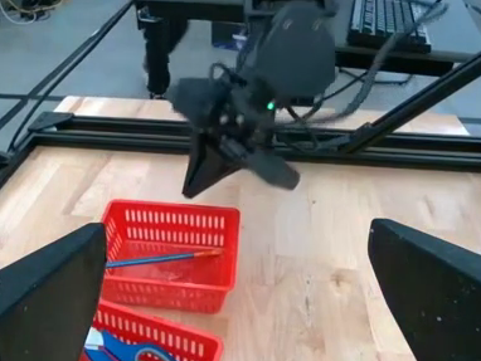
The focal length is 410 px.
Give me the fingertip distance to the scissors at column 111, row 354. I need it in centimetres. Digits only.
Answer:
29.3
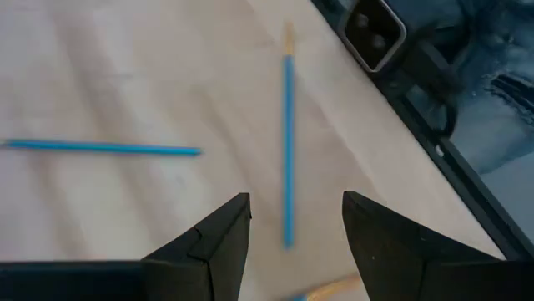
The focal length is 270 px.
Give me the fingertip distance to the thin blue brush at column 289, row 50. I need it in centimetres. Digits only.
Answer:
14.1
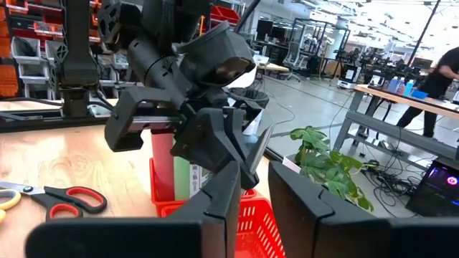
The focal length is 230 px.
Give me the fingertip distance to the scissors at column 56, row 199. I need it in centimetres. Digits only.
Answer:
35.4
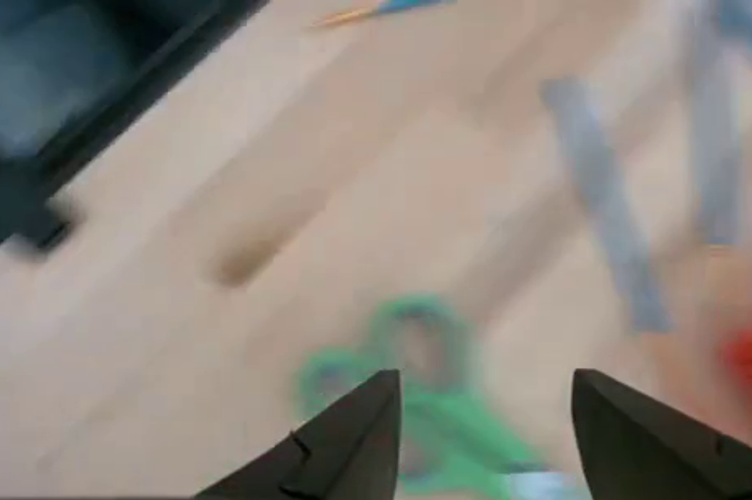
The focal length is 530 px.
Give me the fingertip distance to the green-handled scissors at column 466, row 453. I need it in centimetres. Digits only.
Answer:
11.9
